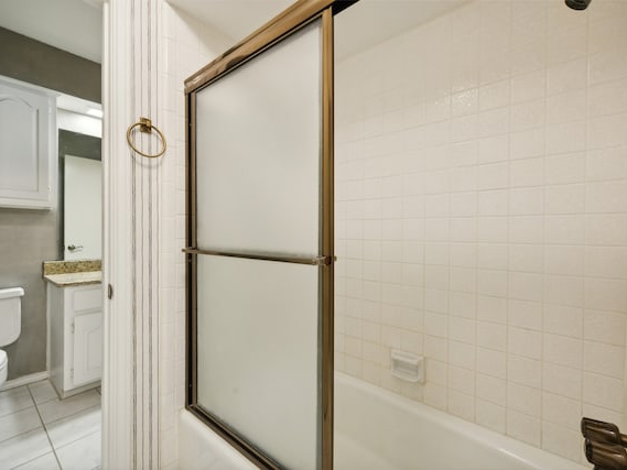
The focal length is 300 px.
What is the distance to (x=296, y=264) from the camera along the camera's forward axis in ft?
3.09

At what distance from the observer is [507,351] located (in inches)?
48.6

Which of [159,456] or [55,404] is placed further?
[55,404]

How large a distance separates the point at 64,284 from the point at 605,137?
3037mm

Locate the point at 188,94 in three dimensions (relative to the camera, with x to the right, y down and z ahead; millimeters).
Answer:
(-562, -638, 1363)

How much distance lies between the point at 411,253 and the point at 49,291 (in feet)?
9.09

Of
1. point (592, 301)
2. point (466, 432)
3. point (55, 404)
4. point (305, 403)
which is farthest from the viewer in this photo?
point (55, 404)

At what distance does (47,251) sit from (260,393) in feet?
7.80

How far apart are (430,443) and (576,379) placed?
67 cm

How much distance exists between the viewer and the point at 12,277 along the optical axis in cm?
225

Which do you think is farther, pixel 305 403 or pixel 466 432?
pixel 466 432

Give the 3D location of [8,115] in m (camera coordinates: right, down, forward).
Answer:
(-2.13, -0.84, 2.14)

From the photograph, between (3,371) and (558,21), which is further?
(3,371)

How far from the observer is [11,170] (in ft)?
7.12

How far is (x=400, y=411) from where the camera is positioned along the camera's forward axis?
148 centimetres

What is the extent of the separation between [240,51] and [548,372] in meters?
1.68

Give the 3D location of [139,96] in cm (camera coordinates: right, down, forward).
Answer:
(-71, -57, 124)

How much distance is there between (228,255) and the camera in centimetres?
116

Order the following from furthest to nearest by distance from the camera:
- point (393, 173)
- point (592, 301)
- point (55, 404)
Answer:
point (55, 404)
point (393, 173)
point (592, 301)

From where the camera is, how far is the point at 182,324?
138 centimetres

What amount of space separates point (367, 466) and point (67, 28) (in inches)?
126

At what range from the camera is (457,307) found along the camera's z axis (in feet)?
4.52

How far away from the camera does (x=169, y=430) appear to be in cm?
132
